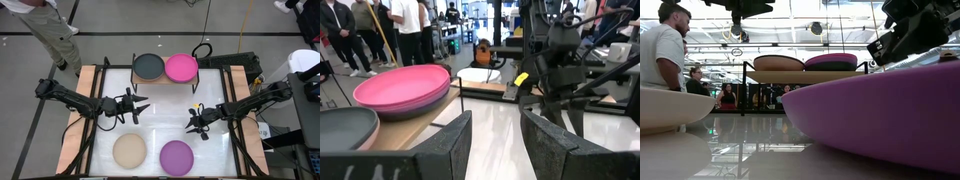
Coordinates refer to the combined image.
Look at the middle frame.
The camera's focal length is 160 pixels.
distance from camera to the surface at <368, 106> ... 28.1 centimeters
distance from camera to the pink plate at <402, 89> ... 37.3 centimeters
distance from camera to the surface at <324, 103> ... 233.3 centimeters
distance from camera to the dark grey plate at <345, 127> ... 27.4 centimeters
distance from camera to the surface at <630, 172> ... 3.6 centimeters
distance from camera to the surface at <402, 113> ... 29.1 centimeters
